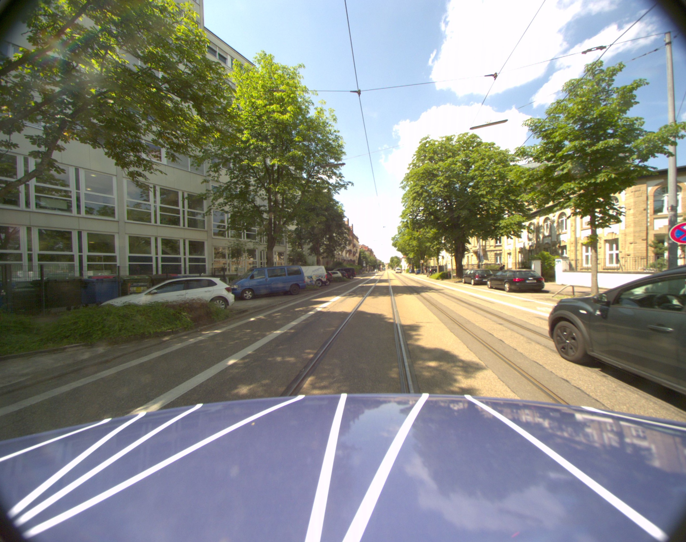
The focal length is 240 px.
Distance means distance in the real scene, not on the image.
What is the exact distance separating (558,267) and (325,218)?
20341 millimetres

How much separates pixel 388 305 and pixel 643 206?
22.1 metres

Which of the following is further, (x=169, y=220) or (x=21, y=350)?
(x=169, y=220)

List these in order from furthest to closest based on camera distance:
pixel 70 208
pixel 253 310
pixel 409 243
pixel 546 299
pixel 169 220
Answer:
pixel 409 243 → pixel 169 220 → pixel 70 208 → pixel 546 299 → pixel 253 310

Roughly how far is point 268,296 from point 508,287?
15.3 meters

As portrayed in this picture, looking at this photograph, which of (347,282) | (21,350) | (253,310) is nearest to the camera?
(21,350)

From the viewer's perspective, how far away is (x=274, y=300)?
14.1 m

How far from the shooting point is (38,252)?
13.1 metres

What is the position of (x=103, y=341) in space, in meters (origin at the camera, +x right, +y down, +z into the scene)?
(-5.40, 1.52, 5.40)

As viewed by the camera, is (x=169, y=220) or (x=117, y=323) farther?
(x=169, y=220)

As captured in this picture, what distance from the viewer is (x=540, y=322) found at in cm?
714

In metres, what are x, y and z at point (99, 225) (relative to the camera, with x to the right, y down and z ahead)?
(-15.13, -2.99, 14.88)

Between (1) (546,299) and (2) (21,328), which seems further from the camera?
(1) (546,299)

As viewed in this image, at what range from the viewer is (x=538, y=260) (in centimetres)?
1970

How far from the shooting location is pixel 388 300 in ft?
40.7

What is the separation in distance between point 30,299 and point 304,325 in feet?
33.2

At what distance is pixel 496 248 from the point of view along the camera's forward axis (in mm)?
46113

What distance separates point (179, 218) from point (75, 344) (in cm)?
1576

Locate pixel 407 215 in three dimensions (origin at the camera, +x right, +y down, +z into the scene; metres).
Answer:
(8.06, -7.37, 30.69)

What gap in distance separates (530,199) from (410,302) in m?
7.92

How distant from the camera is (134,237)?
1628 cm

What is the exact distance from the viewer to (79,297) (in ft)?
32.9

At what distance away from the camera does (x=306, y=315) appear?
9061 millimetres
